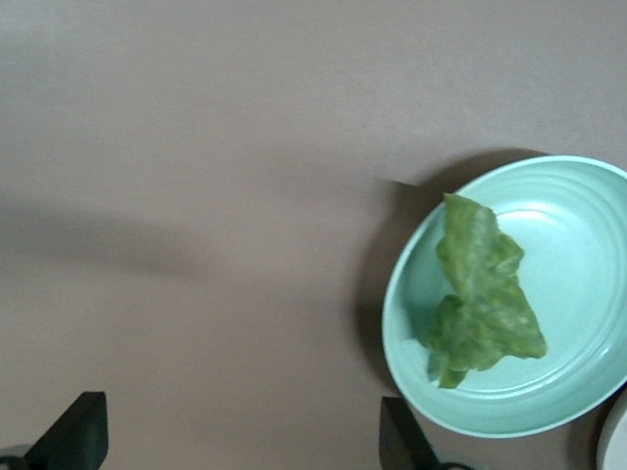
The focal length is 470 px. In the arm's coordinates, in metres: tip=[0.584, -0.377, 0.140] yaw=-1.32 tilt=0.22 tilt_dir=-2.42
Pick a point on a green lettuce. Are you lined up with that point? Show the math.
Green lettuce: at (483, 324)
Going straight down, the gripper lands at: (235, 280)
Error right in the image ≈ 0.137 m
Error up in the image ≈ -0.012 m
Image right, in the arm's axes = (cos(yaw), sin(yaw)) = (cos(-1.32), sin(-1.32)) = (0.248, -0.969)
Image up, in the arm's axes = (-sin(yaw), cos(yaw)) = (0.969, 0.248)
Move = error right * image right + error up * image up = 0.137 * (0.248, -0.969) + (-0.012) * (0.969, 0.248) = (0.022, -0.136) m
Target = tip + move = (0.584, -0.377) + (0.022, -0.136) = (0.606, -0.513) m
Distance to move = sqrt(0.022^2 + (-0.136)^2) = 0.138 m
Lined up (within 0.02 m)? 0.138 >= 0.02, so no
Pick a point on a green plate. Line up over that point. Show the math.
Green plate: at (577, 212)
Going straight down, the gripper lands at: (235, 280)
Error right in the image ≈ 0.223 m
Error up in the image ≈ 0.038 m
Image right, in the arm's axes = (cos(yaw), sin(yaw)) = (cos(-1.32), sin(-1.32)) = (0.248, -0.969)
Image up, in the arm's axes = (-sin(yaw), cos(yaw)) = (0.969, 0.248)
Move = error right * image right + error up * image up = 0.223 * (0.248, -0.969) + 0.038 * (0.969, 0.248) = (0.092, -0.207) m
Target = tip + move = (0.584, -0.377) + (0.092, -0.207) = (0.676, -0.584) m
Distance to move = sqrt(0.092^2 + (-0.207)^2) = 0.227 m
Lined up to begin with (within 0.02 m)? 0.227 >= 0.02, so no
